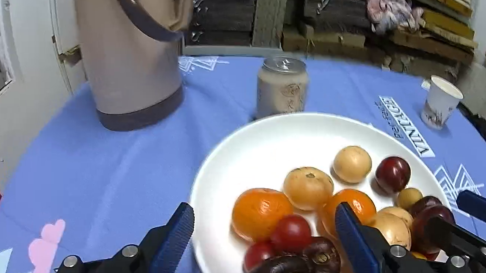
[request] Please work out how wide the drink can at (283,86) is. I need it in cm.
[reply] 6.0 cm
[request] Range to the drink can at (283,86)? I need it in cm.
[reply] 25.3 cm
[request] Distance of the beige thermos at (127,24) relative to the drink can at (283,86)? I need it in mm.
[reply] 202 mm
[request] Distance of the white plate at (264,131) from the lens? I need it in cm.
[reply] 25.5 cm
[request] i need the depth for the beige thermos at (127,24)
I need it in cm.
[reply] 20.1 cm
